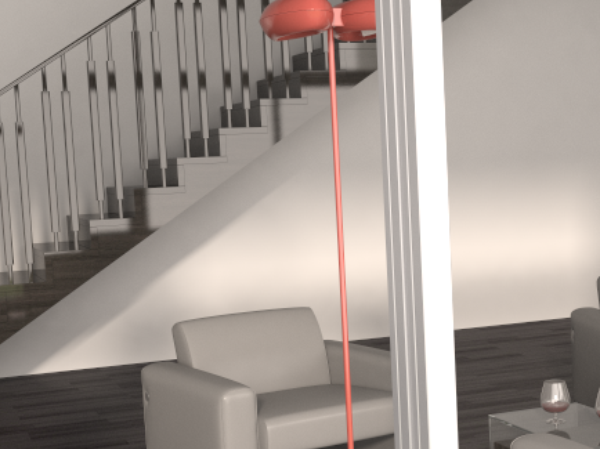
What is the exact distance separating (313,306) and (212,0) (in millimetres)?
2301

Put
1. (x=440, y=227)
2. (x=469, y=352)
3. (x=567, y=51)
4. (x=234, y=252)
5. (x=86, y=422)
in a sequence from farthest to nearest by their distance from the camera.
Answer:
(x=567, y=51) > (x=234, y=252) > (x=469, y=352) > (x=86, y=422) > (x=440, y=227)

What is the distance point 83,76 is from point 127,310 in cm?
162

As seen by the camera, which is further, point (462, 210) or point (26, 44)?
point (462, 210)

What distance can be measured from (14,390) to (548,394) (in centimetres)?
441

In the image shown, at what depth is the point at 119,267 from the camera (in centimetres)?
869

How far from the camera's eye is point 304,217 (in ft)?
29.8

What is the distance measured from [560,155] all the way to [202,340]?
205 inches

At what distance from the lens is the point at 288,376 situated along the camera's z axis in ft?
17.7

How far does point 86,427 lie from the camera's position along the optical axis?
21.9 ft

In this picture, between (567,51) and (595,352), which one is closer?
(595,352)

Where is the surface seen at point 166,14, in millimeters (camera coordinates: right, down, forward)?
(-904, -1444, 8733)

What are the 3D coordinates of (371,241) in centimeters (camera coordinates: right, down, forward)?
(54, 13, 926)

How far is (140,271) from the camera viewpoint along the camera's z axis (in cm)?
874

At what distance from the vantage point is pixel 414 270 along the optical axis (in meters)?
2.09

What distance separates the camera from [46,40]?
850cm

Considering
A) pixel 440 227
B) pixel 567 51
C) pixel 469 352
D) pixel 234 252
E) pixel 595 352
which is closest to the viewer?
pixel 440 227

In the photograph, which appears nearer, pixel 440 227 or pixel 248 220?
pixel 440 227

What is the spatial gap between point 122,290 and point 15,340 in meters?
0.77

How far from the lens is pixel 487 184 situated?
954 centimetres

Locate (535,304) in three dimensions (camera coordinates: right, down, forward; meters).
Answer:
(1.89, 0.64, 9.71)

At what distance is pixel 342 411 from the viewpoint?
477 cm

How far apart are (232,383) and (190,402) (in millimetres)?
236
